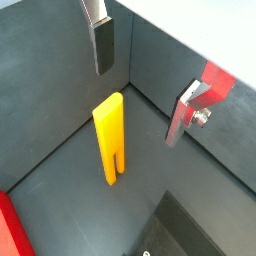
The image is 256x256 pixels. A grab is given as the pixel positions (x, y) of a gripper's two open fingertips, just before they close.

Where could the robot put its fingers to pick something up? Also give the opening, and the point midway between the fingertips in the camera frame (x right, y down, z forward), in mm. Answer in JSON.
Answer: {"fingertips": [[91, 156], [128, 101]], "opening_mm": 81, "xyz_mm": [-17, -2, 206]}

